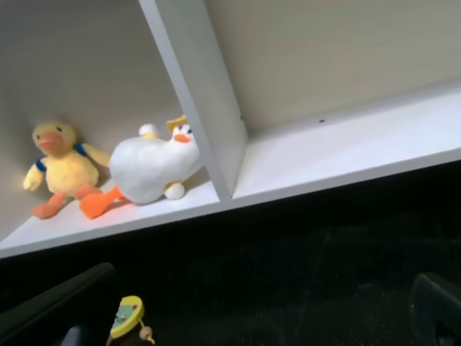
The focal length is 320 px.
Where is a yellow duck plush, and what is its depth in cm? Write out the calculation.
Position in the image: (69, 168)
Edges: (58, 210), (73, 131)
Size in pixels = √((73 - 58)² + (210 - 131)²) = 80 px
Actual size ≈ 11.2 cm
Distance = focal length × actual size / size in pixels = 320 × 11.2 / 80 = 44.8 cm
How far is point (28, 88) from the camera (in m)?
0.428
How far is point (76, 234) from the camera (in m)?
0.353
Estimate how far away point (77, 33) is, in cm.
39.6
